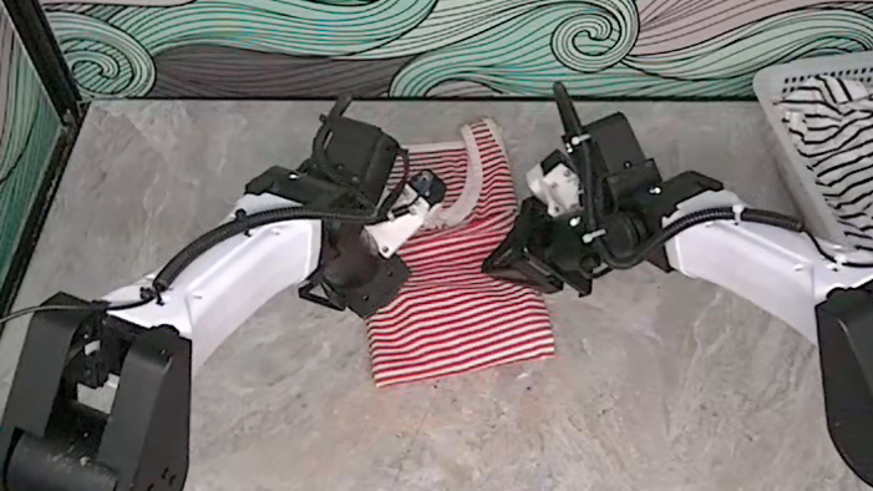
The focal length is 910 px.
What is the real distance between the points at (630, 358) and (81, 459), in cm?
63.6
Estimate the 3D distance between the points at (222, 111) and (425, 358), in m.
0.486
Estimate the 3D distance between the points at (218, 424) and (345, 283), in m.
0.244
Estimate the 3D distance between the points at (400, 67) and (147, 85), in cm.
35.4
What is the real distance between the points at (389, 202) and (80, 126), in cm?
60.0
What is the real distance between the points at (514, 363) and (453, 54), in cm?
44.0
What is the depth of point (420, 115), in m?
1.228
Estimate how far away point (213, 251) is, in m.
0.591
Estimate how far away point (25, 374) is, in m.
0.504
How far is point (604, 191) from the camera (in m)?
0.792
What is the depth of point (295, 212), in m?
0.653
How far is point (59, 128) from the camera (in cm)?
126.1
